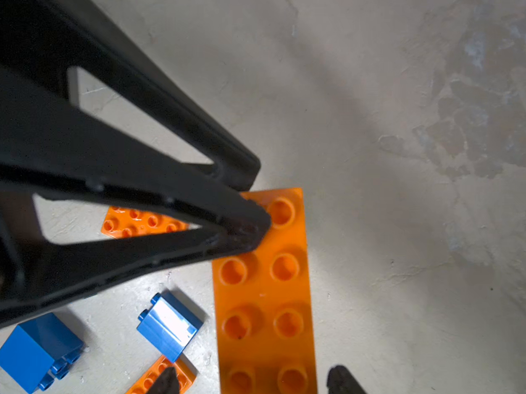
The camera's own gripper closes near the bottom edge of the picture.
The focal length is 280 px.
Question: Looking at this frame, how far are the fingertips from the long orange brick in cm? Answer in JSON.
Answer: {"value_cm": 2.7}

